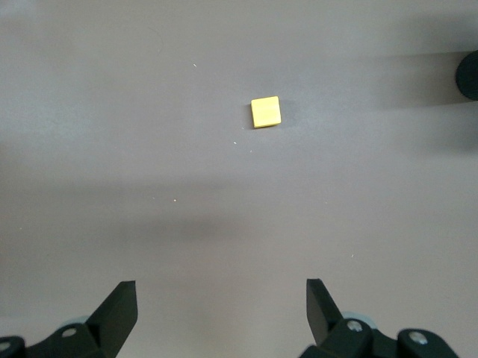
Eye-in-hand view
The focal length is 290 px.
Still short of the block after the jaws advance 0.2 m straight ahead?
yes
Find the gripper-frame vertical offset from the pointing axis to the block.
0.142 m up
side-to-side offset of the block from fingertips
0.061 m to the right
